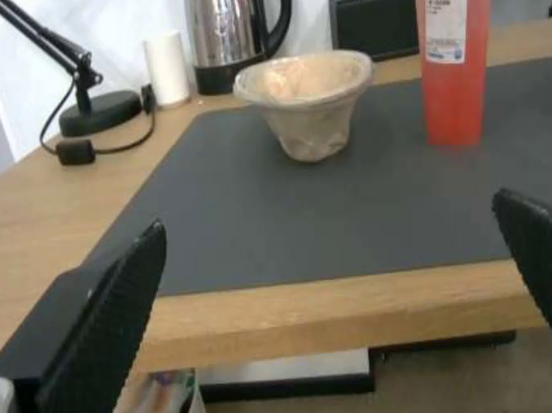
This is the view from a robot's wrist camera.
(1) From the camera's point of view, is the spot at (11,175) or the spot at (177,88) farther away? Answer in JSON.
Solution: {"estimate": "spot at (177,88)"}
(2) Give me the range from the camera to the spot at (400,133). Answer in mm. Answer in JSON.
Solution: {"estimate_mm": 454}
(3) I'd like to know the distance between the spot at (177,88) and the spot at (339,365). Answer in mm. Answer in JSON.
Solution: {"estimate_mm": 809}
